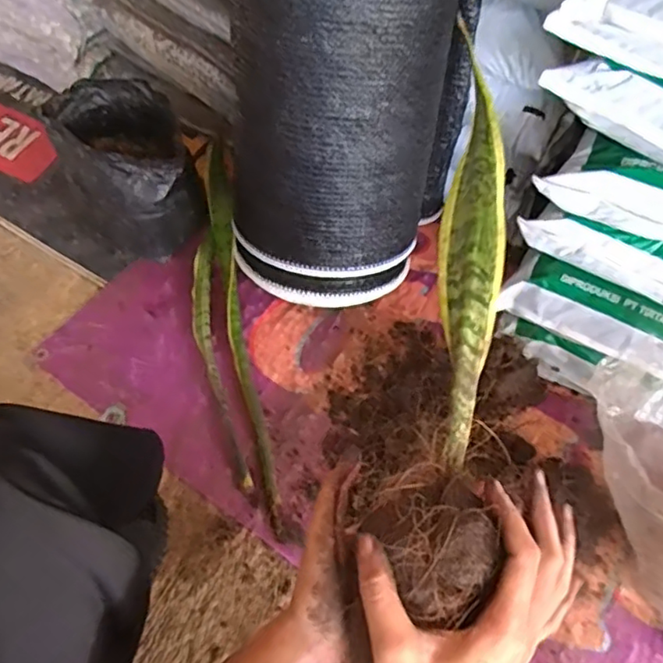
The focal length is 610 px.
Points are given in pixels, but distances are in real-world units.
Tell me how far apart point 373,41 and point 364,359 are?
41.6 cm

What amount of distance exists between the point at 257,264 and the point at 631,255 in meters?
0.455

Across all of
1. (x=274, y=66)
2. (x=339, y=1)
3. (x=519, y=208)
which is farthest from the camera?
(x=519, y=208)

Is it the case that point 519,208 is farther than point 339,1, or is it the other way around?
point 519,208

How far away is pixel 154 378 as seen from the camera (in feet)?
2.751

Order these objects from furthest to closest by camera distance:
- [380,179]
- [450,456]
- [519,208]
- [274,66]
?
1. [519,208]
2. [380,179]
3. [274,66]
4. [450,456]

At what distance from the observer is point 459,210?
39.4cm

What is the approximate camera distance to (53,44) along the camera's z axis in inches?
39.82

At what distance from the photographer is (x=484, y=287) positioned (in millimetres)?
369

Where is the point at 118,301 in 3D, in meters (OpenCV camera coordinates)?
(-0.314, -0.045, 0.897)

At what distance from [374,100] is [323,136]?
0.219ft

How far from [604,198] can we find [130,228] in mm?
621

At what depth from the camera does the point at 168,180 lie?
0.824m

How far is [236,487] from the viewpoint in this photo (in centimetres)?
76.2

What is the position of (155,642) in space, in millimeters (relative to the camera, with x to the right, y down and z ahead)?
(-195, 343, 683)

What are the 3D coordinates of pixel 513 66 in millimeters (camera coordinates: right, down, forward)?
(241, -351, 800)

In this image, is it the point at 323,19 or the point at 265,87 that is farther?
the point at 265,87

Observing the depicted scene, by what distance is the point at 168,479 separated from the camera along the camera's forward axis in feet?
2.530

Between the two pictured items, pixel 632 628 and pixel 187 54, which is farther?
pixel 187 54

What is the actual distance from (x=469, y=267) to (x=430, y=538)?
0.162 metres

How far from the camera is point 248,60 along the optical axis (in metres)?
0.661

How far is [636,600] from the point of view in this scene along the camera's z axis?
0.710 metres

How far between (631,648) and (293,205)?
24.64 inches
